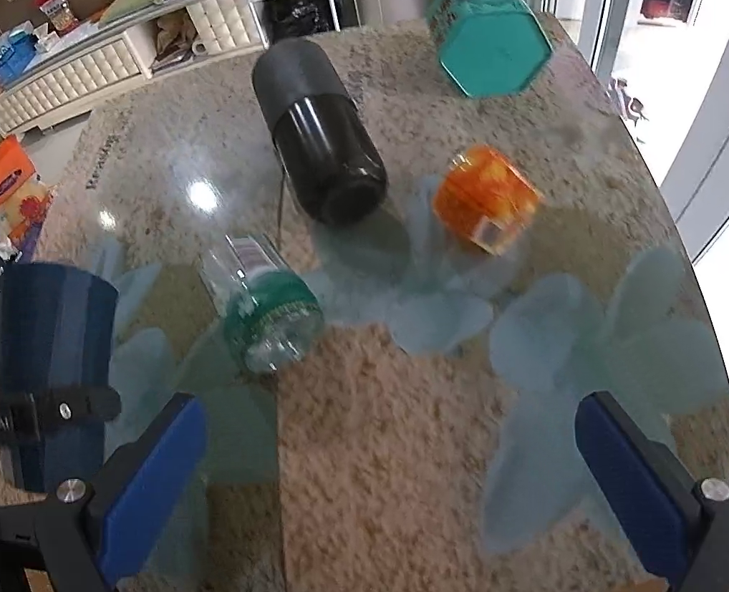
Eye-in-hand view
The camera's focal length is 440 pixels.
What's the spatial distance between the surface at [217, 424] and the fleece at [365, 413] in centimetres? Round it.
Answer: I don't see any fleece in this image.
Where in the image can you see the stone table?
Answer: [405, 428]
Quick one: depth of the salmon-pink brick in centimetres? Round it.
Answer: I don't see the salmon-pink brick anywhere in the frame.
